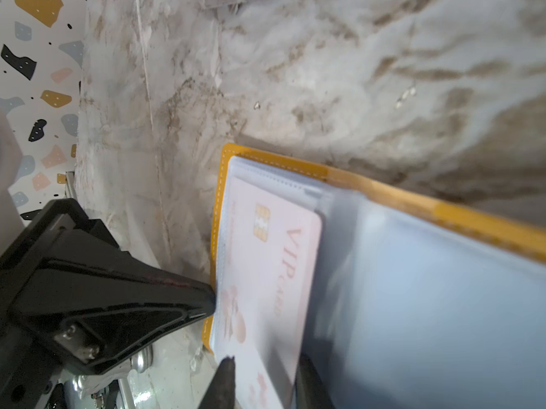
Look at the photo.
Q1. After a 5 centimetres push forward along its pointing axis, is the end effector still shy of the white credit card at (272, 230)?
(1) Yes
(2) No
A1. 2

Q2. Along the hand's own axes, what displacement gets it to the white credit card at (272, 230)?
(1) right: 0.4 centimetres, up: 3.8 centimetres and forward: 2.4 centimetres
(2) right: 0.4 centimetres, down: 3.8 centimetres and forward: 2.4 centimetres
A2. 1

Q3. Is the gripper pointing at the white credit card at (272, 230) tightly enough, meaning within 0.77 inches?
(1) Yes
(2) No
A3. 2

